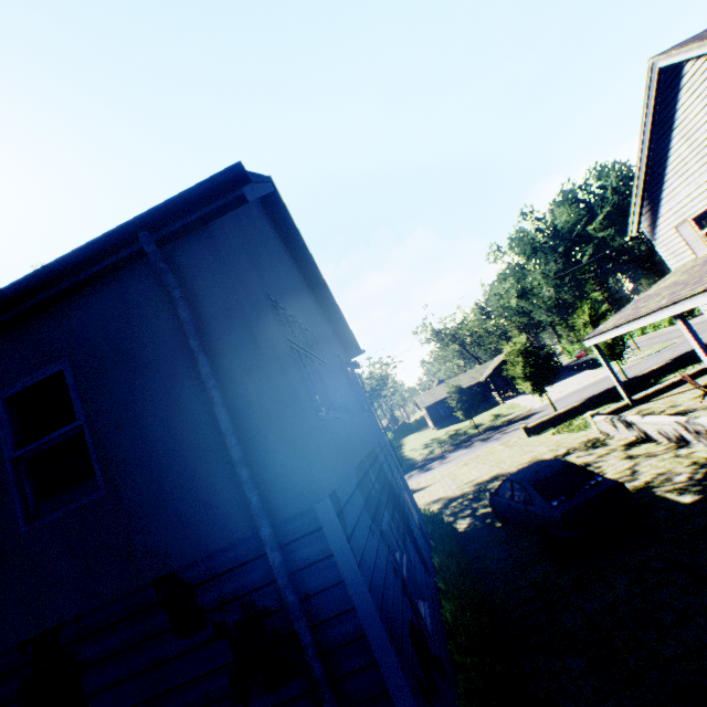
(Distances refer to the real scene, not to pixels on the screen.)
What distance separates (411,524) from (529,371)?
23489 mm

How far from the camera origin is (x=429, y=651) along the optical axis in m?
4.45

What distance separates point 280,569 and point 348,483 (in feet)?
4.94

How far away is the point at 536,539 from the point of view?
30.7 ft

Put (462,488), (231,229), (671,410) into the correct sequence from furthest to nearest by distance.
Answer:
(462,488) > (671,410) > (231,229)

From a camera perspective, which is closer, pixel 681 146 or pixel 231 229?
pixel 231 229

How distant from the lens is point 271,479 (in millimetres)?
3453

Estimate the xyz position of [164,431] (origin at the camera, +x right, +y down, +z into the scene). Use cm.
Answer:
(-198, 81, 370)

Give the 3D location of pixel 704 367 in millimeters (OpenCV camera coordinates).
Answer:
(15030, 592, 15148)

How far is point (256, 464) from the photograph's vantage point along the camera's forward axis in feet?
11.5

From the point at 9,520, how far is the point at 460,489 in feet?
55.0

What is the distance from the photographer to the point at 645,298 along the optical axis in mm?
14297

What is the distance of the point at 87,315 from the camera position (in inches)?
160

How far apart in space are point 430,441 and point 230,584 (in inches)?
1849

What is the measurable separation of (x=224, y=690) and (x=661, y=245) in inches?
842

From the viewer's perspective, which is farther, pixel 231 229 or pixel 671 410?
pixel 671 410

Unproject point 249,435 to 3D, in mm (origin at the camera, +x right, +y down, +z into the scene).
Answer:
(-1051, 828, 3559)

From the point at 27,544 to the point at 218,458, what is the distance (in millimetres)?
2263

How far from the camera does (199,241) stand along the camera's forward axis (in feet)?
13.2

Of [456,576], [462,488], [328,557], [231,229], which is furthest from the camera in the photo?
[462,488]

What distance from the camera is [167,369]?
3.81 metres

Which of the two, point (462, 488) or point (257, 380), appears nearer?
point (257, 380)

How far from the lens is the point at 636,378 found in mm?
25344
